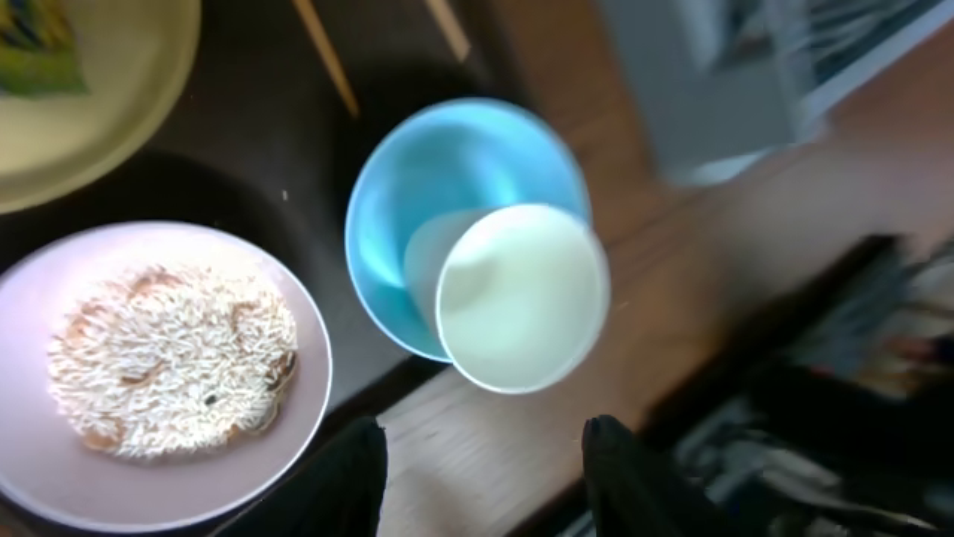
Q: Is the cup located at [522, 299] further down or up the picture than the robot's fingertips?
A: The cup located at [522, 299] is further up in the picture.
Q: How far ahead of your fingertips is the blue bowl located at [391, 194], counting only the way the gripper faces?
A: 15.8 cm or so.
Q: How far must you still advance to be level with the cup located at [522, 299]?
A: Close to 11.3 cm.
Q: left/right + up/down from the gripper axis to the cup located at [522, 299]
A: Go 1.8 cm to the right and 3.2 cm down.
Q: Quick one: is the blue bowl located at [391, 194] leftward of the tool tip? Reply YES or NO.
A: YES.
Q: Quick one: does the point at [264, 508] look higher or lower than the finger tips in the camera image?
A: The point at [264, 508] is lower in the camera image.
